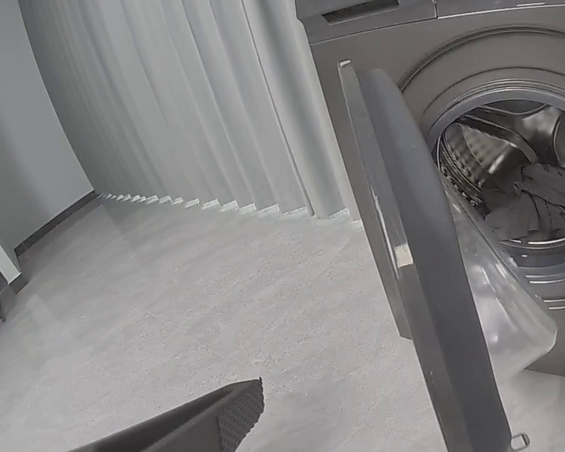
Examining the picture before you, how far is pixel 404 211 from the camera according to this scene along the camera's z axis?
134 mm

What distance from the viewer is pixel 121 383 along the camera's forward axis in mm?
1143

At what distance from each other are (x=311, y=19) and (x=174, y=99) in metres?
1.499

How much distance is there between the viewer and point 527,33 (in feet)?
0.869

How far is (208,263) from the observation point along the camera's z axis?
1.588 meters

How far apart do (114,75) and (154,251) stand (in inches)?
44.67

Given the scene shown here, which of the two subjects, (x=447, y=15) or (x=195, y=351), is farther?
(x=195, y=351)

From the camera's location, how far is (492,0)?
0.270 meters

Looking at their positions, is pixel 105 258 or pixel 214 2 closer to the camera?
pixel 214 2

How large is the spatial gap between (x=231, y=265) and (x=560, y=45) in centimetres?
138.7

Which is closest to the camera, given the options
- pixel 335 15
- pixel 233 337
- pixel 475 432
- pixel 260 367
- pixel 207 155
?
pixel 475 432

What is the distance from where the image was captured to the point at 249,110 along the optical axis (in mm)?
1421

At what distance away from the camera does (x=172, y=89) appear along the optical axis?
1.738m

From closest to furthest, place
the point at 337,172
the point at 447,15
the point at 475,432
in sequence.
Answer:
the point at 475,432, the point at 447,15, the point at 337,172

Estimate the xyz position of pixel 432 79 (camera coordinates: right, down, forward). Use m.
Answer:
(0.184, -0.195, 0.386)

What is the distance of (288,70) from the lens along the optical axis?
1204 millimetres

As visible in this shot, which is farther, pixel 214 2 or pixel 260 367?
pixel 214 2

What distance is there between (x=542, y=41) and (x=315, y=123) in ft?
3.516

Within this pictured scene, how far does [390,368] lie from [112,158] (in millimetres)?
2822

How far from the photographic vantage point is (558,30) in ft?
0.777

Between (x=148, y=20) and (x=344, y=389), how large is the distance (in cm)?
181.2

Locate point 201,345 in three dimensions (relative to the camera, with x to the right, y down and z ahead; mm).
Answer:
(-284, 391, 1143)

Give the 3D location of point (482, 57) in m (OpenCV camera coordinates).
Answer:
(0.222, -0.205, 0.320)
